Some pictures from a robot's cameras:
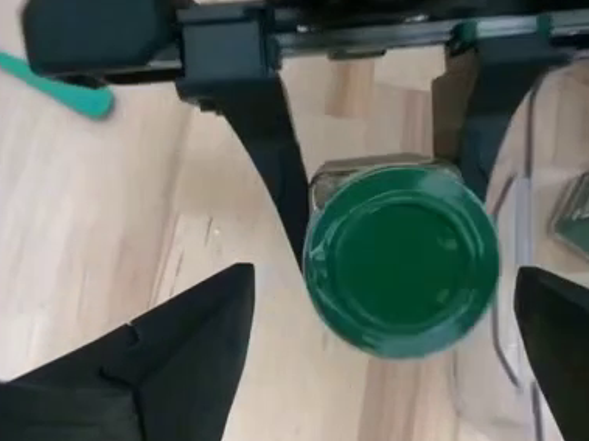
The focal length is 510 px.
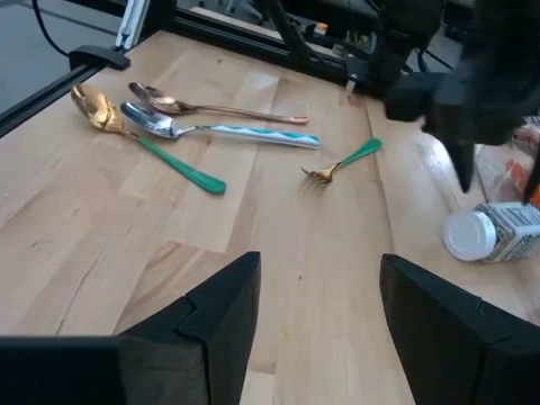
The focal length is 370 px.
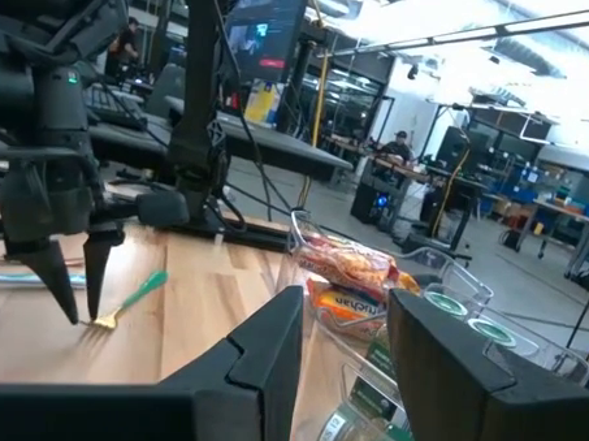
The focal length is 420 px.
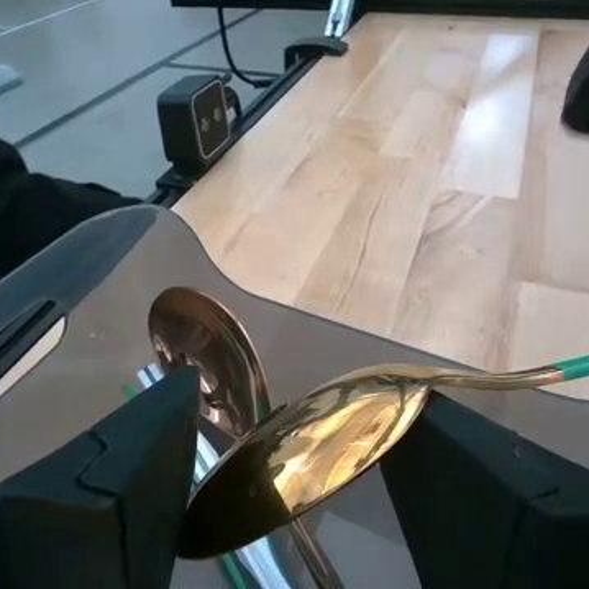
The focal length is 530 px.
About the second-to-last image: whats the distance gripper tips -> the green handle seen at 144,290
0.377 m
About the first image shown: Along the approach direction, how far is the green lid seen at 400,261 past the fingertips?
0.009 m
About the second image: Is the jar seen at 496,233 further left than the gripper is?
no
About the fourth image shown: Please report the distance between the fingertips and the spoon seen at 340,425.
0.019 m
